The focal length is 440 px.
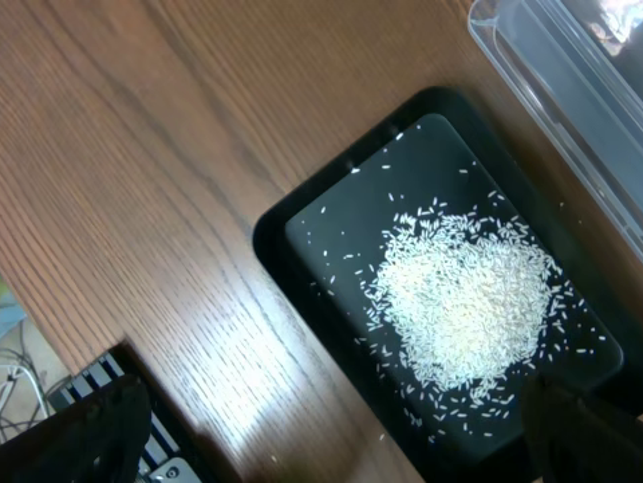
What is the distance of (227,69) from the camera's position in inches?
14.30

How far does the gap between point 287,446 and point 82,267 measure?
0.241m

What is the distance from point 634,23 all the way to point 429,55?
14.8 cm

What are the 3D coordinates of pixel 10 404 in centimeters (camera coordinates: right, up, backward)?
(-90.4, -47.3, -127.0)

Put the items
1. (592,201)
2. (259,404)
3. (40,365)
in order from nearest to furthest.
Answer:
(592,201), (259,404), (40,365)

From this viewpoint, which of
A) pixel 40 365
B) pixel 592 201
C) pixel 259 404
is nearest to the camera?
pixel 592 201

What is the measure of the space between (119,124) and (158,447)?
10.98 inches

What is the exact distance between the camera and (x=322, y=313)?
0.360 metres

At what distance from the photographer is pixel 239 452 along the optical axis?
0.381 meters

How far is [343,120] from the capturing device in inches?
13.83

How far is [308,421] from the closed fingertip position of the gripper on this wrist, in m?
0.300

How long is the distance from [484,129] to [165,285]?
293 millimetres

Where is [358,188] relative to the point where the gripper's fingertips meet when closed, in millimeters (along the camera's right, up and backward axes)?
(29, 76, -255)

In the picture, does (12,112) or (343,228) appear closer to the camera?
(343,228)

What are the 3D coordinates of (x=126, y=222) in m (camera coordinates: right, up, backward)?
(-0.171, 0.017, -0.385)

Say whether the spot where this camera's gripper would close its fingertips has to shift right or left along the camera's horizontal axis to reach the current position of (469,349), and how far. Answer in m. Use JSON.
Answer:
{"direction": "right", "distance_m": 0.117}

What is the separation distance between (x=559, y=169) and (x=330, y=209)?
180mm

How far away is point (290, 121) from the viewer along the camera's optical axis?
0.358 m

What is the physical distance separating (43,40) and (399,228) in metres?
0.353

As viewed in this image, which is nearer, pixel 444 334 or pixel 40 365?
pixel 444 334

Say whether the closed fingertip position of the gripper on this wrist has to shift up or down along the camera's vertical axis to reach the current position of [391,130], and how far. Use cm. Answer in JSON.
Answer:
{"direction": "up", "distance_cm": 12.1}

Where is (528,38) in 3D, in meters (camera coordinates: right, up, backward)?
(0.157, 0.154, -0.324)

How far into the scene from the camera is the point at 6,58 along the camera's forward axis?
39.3cm

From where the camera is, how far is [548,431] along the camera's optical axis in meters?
0.093

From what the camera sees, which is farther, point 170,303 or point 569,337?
point 170,303

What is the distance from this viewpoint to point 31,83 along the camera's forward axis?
391 mm

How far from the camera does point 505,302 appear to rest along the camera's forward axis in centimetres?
33.8
